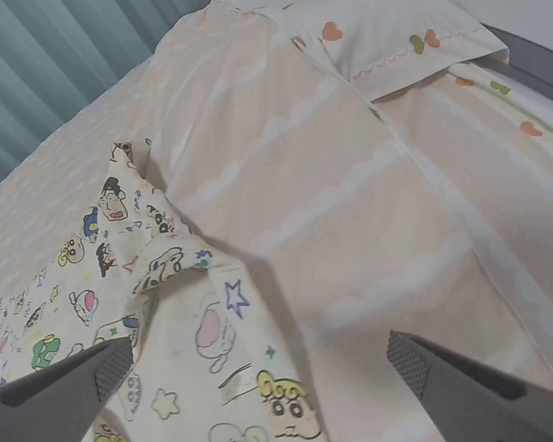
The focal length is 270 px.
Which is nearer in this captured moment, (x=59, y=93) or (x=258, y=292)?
(x=258, y=292)

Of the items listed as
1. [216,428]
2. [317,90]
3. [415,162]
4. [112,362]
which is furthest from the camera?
[317,90]

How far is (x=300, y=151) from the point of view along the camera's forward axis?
0.216m

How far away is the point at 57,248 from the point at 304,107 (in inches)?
16.25

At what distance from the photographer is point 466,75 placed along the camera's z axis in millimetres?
260

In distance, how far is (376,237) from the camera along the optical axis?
0.176 meters

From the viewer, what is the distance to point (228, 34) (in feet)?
0.886

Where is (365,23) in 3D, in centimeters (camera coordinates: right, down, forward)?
(9.9, -20.7, 24.3)

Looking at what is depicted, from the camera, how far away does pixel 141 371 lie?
18.5 centimetres

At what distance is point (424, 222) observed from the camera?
0.166 metres

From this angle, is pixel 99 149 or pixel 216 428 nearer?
pixel 216 428

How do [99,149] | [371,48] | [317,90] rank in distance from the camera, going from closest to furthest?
[317,90] → [371,48] → [99,149]

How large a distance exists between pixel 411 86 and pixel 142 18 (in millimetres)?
1419

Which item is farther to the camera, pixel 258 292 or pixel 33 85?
pixel 33 85

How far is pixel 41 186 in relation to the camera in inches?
23.08

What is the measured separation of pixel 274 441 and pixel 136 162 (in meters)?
0.322

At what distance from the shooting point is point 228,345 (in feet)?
0.583

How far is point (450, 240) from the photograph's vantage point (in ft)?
0.514

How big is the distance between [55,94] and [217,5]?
1187 mm

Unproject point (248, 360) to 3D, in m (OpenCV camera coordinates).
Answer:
(-0.017, 0.091, 0.168)

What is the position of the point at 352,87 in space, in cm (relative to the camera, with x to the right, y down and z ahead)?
(6.1, -10.4, 19.8)

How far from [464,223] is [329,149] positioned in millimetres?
115

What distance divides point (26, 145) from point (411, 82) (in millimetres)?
1755
